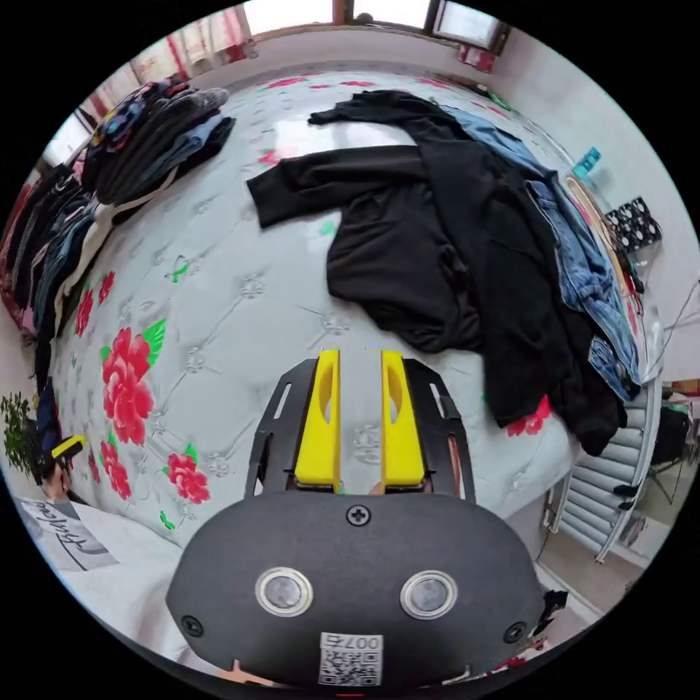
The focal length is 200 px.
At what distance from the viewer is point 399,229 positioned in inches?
11.30

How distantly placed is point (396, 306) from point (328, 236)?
0.158m

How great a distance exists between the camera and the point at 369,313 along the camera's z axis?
0.280 m

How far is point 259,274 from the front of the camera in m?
0.281

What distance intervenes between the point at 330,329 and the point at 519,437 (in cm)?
36.9

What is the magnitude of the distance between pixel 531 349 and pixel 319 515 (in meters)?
0.356

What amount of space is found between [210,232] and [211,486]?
1.464ft

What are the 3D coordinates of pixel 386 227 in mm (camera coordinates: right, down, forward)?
(60, -207, 286)

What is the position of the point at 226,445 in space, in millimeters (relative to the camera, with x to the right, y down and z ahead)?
(-181, 130, 253)

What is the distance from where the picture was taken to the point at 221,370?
0.264 metres

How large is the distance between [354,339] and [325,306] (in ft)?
0.200

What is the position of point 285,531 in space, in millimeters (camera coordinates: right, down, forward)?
(-16, 45, 40)

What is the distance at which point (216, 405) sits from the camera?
0.847ft

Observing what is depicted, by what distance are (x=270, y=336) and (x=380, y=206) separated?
279 millimetres

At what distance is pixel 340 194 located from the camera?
0.925 feet

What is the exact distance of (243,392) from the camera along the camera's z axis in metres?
0.261

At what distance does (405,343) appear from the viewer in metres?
0.279

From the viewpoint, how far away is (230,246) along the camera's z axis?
11.31 inches
